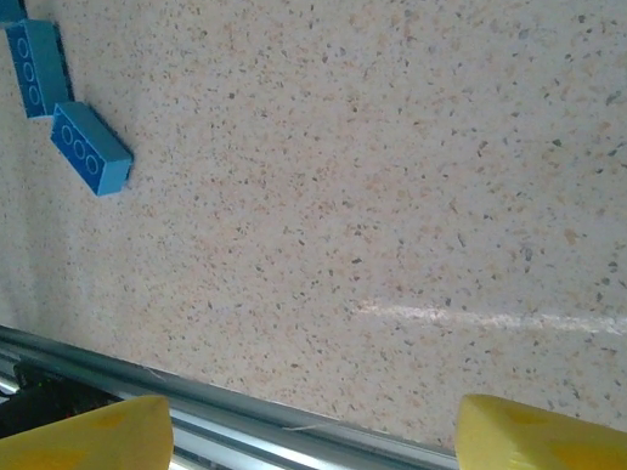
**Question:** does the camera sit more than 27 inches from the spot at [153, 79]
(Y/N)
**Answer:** N

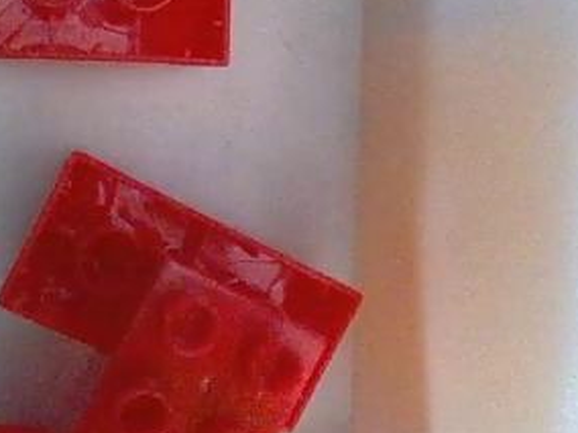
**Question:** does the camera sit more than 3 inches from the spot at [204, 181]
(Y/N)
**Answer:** Y

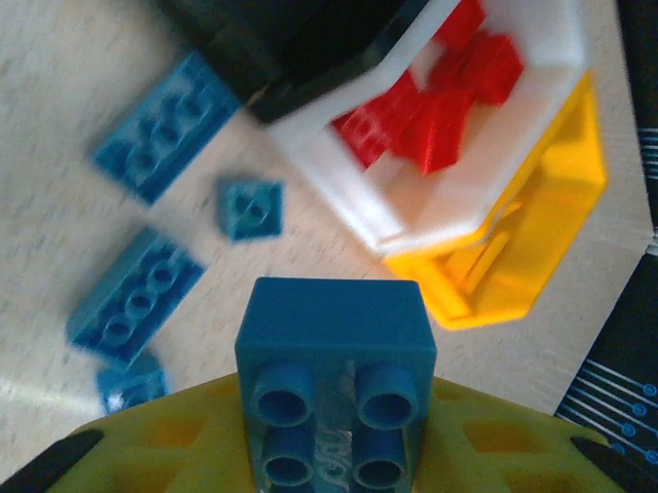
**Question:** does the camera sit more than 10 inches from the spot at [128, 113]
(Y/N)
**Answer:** N

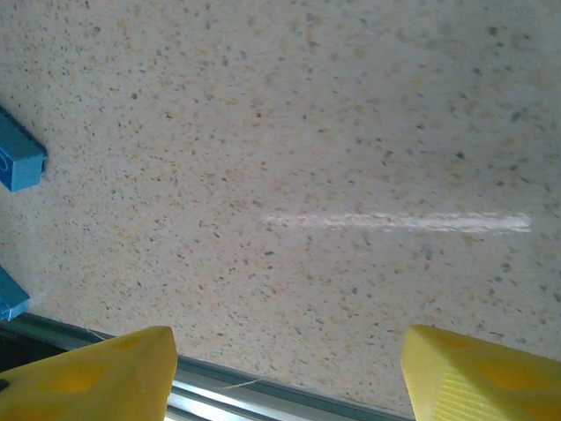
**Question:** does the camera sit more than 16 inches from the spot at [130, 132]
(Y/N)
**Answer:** N

